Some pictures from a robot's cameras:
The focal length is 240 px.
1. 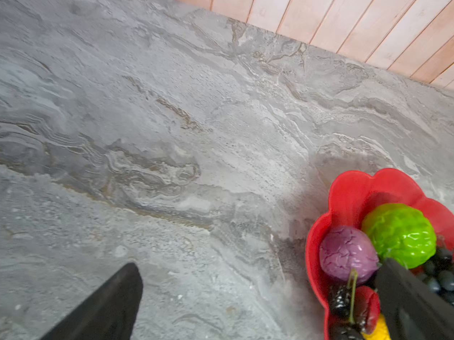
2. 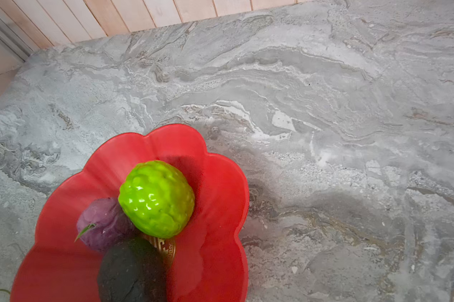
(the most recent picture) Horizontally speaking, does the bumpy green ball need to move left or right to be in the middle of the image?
right
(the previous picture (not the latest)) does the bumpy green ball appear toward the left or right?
right
